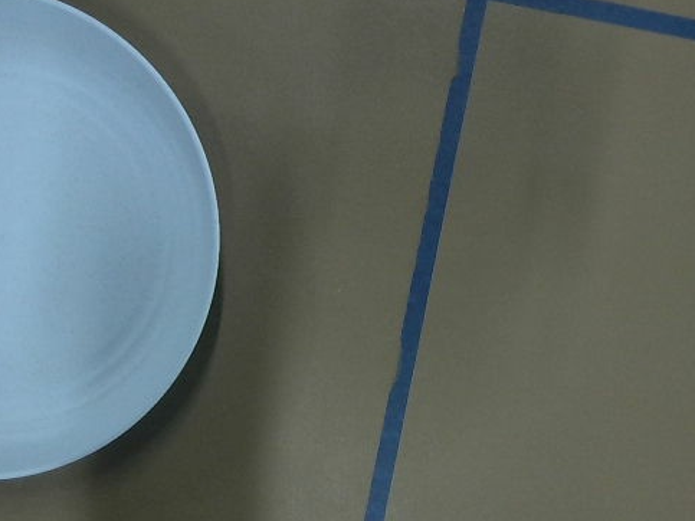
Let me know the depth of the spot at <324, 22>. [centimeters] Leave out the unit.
33.6
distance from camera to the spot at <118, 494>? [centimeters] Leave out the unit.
34.2
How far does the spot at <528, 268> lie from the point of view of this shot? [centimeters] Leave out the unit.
33.7
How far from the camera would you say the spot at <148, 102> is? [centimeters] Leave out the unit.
32.0
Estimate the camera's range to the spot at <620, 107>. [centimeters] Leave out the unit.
33.5
